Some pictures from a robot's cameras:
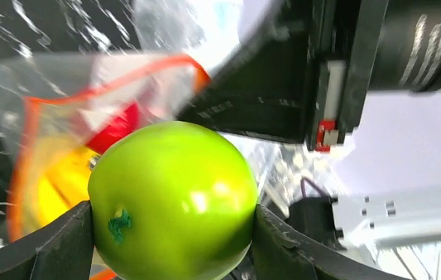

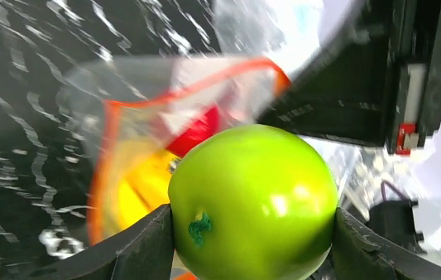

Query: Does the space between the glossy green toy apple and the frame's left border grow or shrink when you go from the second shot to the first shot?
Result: shrink
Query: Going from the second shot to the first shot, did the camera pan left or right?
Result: right
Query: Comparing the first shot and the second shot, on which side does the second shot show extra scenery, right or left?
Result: left
